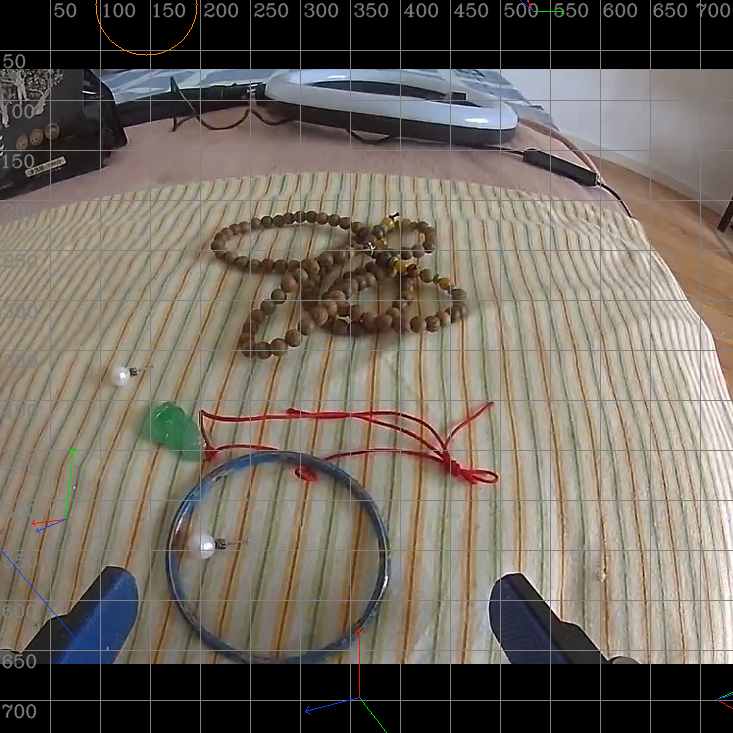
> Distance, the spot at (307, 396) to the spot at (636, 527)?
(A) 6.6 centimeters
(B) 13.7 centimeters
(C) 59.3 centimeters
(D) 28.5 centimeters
(B) 13.7 centimeters
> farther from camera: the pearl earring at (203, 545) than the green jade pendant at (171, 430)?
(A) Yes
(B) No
(B) No
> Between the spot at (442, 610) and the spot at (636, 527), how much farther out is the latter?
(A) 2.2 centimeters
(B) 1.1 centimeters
(A) 2.2 centimeters
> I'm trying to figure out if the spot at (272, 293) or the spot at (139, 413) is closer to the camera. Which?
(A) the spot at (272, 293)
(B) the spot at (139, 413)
(B) the spot at (139, 413)
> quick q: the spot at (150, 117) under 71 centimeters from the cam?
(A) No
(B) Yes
(B) Yes
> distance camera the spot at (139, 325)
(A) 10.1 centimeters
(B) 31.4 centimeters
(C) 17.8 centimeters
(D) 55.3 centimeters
(C) 17.8 centimeters
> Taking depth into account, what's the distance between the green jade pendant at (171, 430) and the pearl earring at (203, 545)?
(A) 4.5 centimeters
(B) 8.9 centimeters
(A) 4.5 centimeters
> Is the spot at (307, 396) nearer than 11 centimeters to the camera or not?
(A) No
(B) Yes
(A) No
